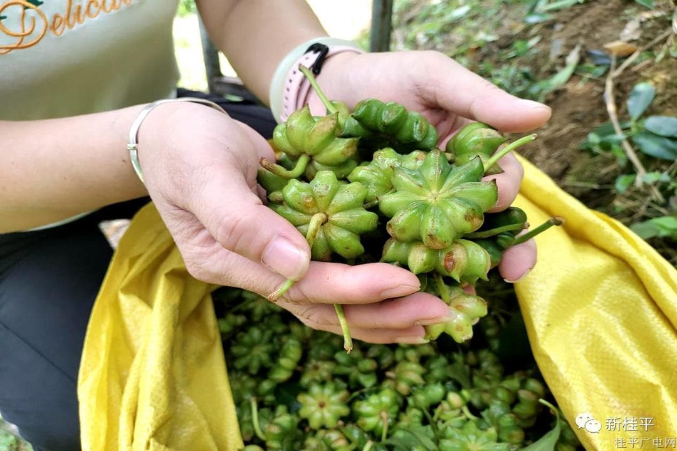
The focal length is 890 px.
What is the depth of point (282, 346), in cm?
38.9
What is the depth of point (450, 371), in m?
0.366
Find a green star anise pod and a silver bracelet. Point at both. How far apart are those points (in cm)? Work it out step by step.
Green star anise pod: at (438, 201), depth ~ 27.7 cm
Silver bracelet: at (140, 119), depth ~ 32.5 cm
Offset across the image ~ 10.8 cm
Depth offset = 32.5 - 27.7 = 4.8 cm
Total distance = sqrt(offset across the image**2 + depth offset**2) = sqrt(10.8**2 + 4.8**2) = 11.8 cm
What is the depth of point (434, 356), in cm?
37.5
